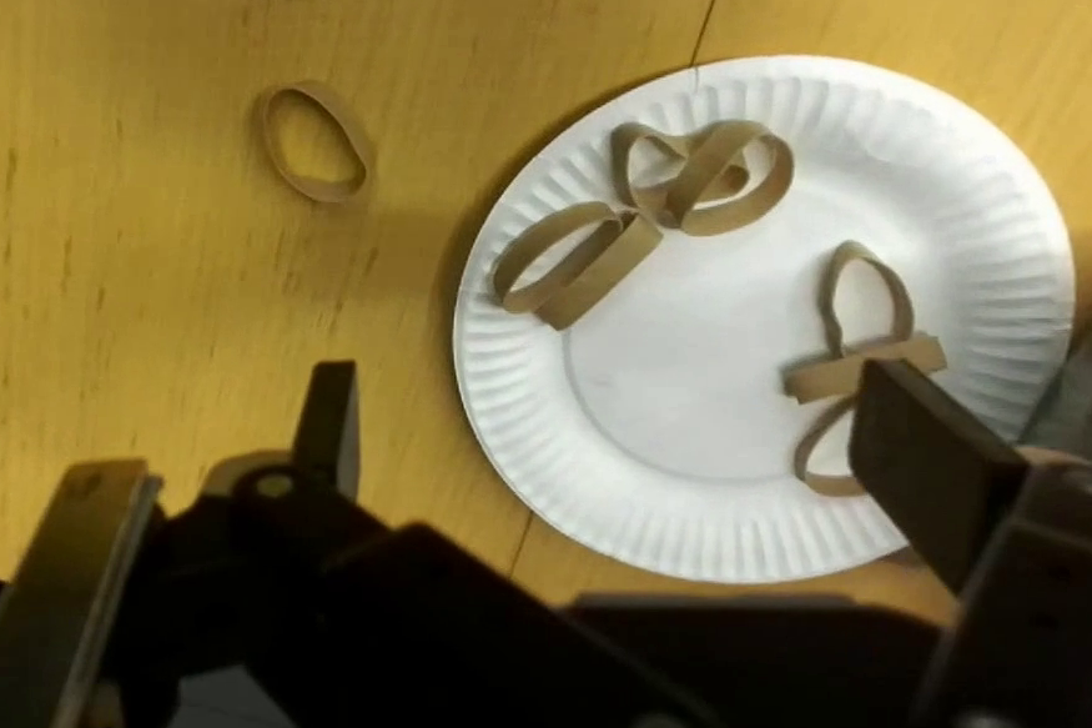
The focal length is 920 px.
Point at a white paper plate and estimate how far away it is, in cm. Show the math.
Pixel: (685, 383)
Edge pixels: (542, 519), (972, 109)
Size in the image = √((972 − 542)² + (519 − 109)²) = 594 px
Physical size ≈ 23.3 cm
Depth = focal length × physical size / size in the image = 920 × 23.3 / 594 = 36.1 cm
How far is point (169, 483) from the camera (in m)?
0.446
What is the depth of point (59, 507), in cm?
10.7
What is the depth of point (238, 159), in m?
0.361
